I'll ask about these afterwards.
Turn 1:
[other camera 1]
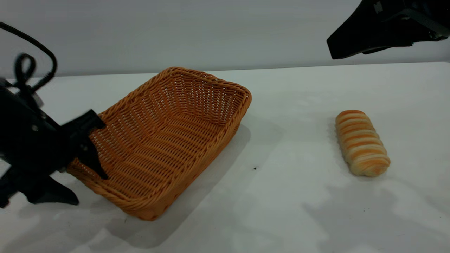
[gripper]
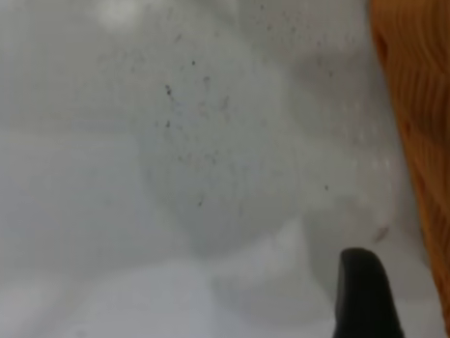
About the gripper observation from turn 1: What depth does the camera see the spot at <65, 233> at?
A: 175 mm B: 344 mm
A
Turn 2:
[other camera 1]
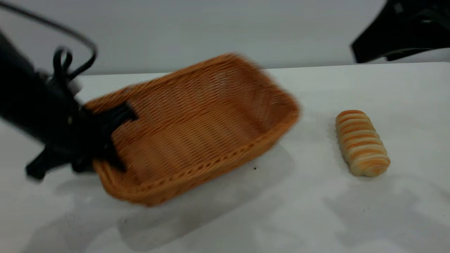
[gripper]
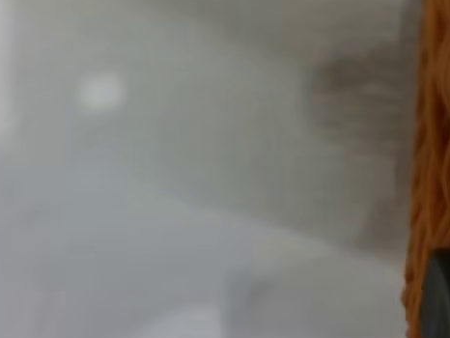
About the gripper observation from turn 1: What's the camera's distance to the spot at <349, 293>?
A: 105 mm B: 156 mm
A
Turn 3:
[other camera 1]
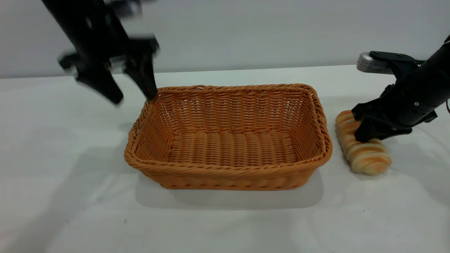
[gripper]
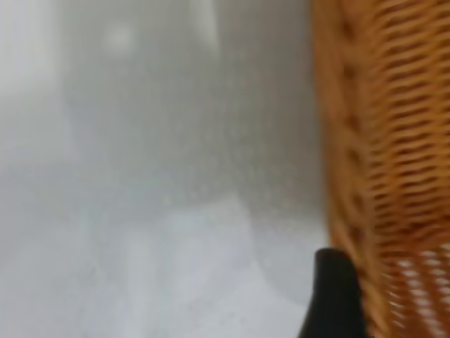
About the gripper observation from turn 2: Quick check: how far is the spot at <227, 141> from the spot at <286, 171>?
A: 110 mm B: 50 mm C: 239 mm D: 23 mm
D
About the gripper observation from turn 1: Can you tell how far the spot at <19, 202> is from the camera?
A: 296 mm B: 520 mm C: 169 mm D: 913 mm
C
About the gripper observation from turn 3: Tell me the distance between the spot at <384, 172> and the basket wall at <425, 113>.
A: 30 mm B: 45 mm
A
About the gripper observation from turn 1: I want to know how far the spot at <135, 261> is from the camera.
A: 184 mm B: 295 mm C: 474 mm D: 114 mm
A
